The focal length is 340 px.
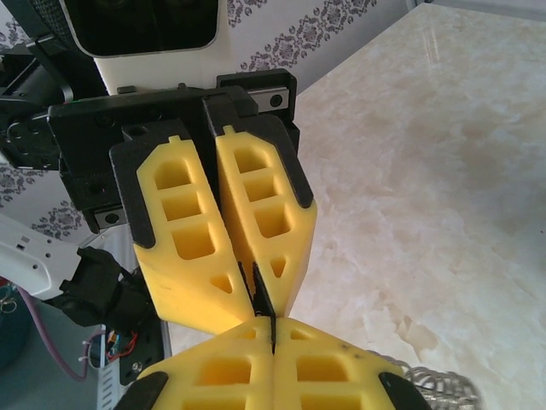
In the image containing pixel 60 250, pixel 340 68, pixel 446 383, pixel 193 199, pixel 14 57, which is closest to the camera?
pixel 193 199

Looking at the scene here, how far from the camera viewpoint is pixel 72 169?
123mm

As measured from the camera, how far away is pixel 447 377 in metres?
0.292

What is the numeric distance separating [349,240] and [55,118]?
14.34 inches

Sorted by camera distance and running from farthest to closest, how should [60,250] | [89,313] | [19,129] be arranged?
[89,313]
[60,250]
[19,129]

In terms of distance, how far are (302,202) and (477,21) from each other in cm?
64.0

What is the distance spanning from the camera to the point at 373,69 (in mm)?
621

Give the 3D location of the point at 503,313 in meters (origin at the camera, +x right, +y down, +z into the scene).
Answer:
(0.208, 0.094, 0.300)

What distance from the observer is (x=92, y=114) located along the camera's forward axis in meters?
0.114

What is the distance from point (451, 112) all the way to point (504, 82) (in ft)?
0.251

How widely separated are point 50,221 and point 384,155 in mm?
688

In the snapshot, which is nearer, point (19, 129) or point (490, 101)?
point (19, 129)

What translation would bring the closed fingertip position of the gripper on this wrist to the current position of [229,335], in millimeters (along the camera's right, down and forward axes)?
(-11, -5, -14)

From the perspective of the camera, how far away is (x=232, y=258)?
3.77 inches

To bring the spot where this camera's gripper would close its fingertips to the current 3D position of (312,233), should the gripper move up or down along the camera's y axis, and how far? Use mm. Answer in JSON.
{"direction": "up", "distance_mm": 27}

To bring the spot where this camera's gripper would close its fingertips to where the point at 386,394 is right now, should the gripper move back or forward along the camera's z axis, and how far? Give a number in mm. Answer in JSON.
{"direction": "back", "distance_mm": 37}

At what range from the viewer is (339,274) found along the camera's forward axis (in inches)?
15.91

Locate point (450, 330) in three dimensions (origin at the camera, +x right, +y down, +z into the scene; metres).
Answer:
(0.166, 0.114, 0.312)

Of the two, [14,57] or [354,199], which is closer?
[14,57]

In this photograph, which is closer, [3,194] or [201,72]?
[201,72]

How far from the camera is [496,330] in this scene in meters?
0.294

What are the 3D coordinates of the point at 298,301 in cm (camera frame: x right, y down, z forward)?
(3.0, 11.4, 40.9)

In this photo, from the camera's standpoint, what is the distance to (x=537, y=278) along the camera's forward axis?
0.992ft

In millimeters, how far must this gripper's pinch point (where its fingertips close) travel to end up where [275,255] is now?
22

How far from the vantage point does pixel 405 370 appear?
31.0 cm

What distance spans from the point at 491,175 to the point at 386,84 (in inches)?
10.57

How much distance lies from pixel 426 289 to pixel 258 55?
546mm
